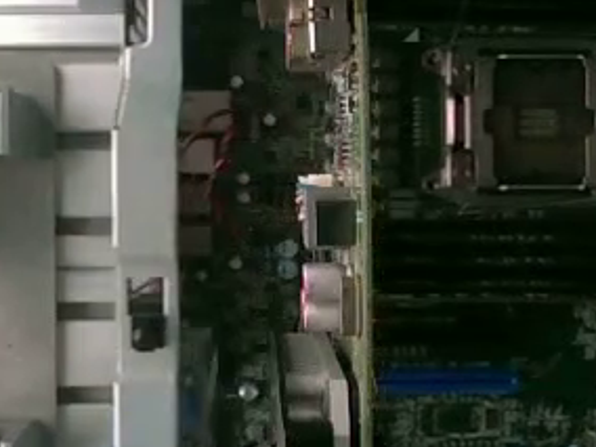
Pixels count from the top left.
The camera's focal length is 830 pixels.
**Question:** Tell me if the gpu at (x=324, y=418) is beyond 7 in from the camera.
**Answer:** No

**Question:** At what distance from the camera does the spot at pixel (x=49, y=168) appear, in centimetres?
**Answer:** Around 38 cm

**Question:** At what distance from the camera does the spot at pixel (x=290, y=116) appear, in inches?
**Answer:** Around 15 in

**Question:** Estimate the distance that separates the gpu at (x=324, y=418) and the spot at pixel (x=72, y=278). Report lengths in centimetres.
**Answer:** Around 28 cm

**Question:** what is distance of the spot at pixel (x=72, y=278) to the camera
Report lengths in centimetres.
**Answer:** Around 39 cm

